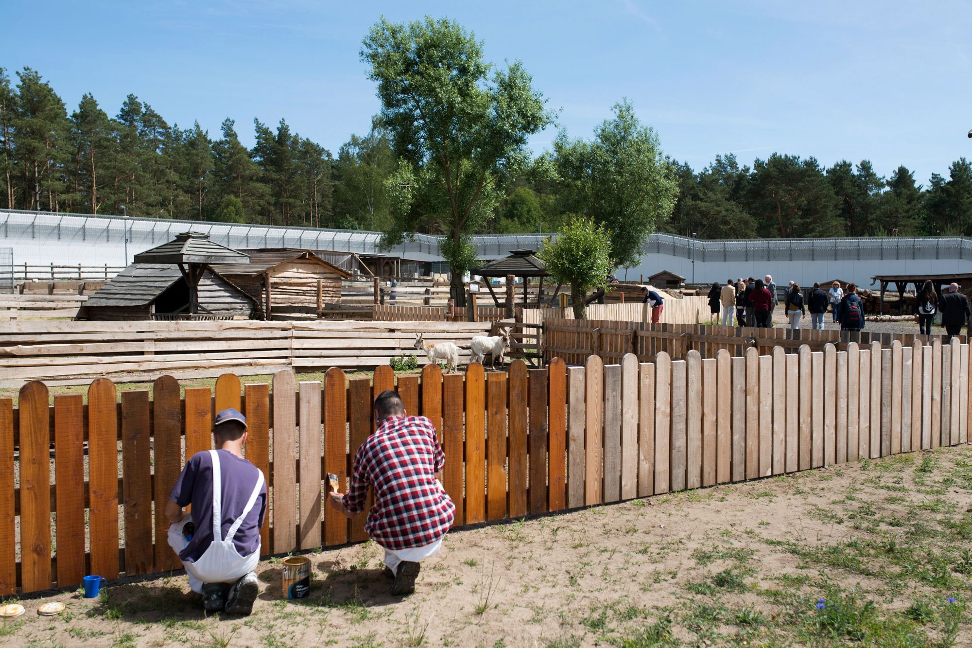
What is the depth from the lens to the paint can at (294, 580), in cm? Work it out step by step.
Edges: (296, 556), (296, 598)
Physical span across the view ≈ 23.2 cm
Span in pixels = 598 − 556 = 42 px
Focal length ≈ 740 px
Depth = focal length × physical span ÷ span in pixels = 740 × 23.2 ÷ 42 = 408.8 cm
